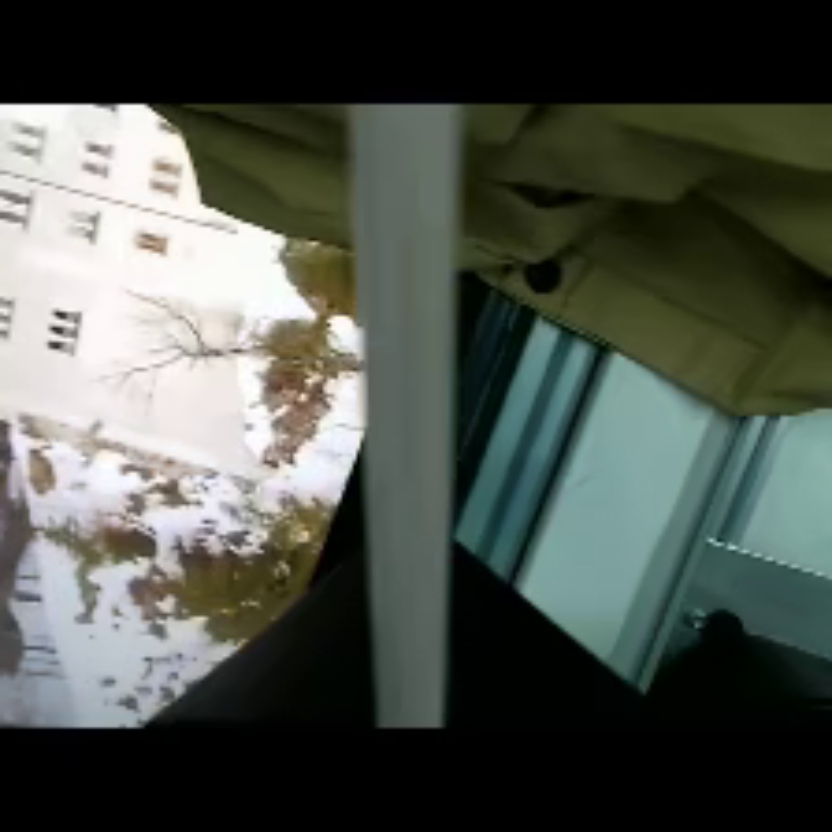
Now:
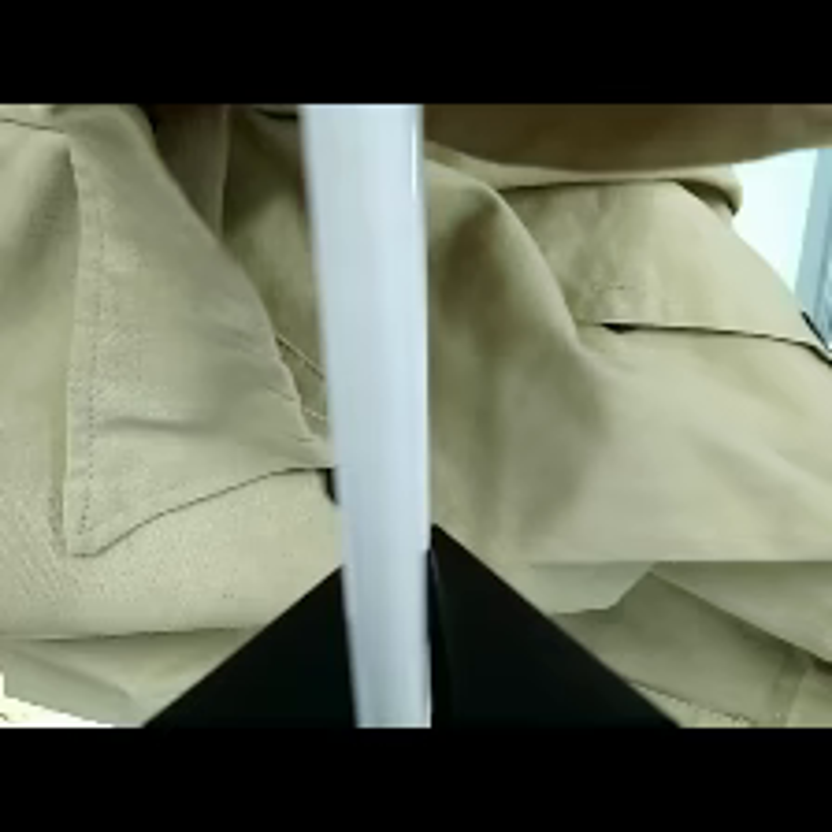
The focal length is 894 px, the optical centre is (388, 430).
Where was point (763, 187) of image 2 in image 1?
out of view
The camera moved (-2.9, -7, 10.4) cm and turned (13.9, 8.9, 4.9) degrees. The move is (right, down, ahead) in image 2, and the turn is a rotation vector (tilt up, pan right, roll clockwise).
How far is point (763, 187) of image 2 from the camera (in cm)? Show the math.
Same point in image 1: out of view, so can't triangulate
Estimated depth: about 38.7 cm
